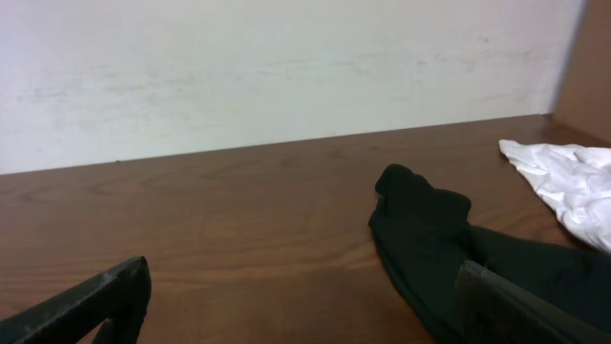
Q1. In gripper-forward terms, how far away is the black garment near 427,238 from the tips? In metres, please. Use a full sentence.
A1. Moving straight along its axis, the tool tip reaches the level of the black garment near 427,238 after 0.181 metres.

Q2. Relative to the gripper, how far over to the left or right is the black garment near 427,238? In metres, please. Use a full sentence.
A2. Measured sideways from the fingers, the position of the black garment near 427,238 is 0.123 metres right.

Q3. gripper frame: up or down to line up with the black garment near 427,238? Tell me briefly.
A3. It's down.

